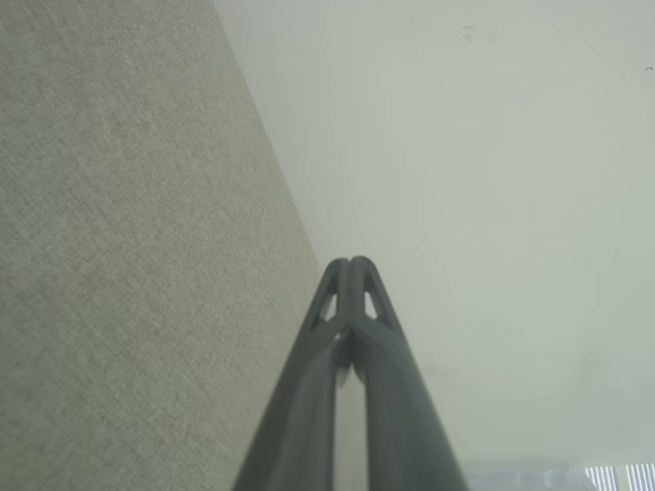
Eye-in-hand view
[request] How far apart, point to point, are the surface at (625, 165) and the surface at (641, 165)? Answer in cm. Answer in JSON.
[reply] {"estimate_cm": 2.5}
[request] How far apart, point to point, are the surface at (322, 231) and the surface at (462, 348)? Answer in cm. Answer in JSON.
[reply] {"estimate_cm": 43.0}
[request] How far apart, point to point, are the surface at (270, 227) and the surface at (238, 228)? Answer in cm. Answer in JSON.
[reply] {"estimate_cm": 6.2}
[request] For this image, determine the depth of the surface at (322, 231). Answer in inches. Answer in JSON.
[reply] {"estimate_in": 27.9}
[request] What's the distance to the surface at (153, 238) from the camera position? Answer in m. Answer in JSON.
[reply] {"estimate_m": 0.219}
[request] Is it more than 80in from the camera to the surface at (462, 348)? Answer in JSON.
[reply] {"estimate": false}
